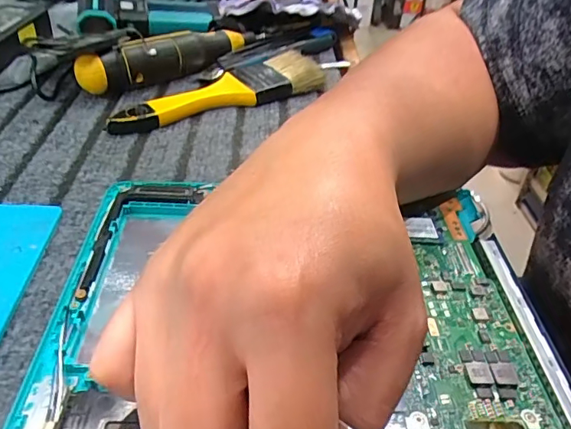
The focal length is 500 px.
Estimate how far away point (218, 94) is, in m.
0.401
